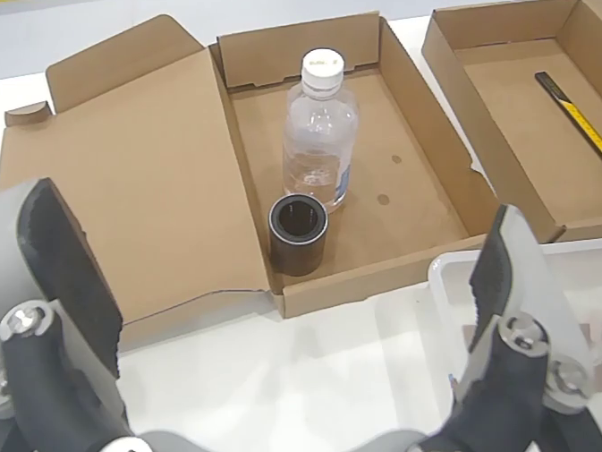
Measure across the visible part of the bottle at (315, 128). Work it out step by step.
Real size ≈ 5.9 cm
Endpoints: (284, 125), (356, 132)
Size in the image = √((356 − 284)² + (132 − 125)²) = 72 px
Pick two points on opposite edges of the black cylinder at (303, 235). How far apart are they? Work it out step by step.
Real size ≈ 4.6 cm
Endpoints: (269, 235), (325, 235)
Size in the image = 325 − 269 = 56 px
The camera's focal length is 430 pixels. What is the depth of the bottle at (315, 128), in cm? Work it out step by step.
Depth = focal length × real size / size in the image = 430 × 5.9 / 72 = 35.2 cm
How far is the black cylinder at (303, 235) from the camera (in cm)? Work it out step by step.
Depth = focal length × real size / size in the image = 430 × 4.6 / 56 = 35.3 cm
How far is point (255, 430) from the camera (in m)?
0.34
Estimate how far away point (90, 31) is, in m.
1.97
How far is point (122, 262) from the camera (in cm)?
38.2
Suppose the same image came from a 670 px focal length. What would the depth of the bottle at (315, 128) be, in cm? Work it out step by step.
Depth = focal length × real size / size in the image = 670 × 5.9 / 72 = 54.9 cm
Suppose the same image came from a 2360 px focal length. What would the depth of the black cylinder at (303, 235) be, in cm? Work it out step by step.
Depth = focal length × real size / size in the image = 2360 × 4.6 / 56 = 193.9 cm
